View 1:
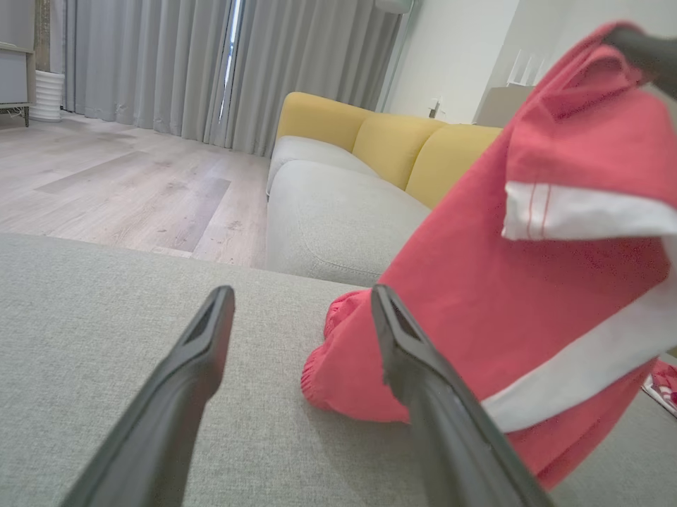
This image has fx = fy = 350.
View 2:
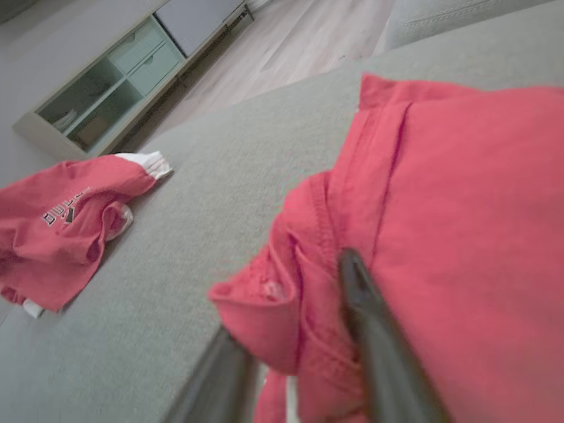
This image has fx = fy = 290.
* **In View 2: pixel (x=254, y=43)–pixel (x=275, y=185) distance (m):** 2.3
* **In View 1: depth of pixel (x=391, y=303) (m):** 0.1
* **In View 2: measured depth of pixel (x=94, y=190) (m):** 0.3
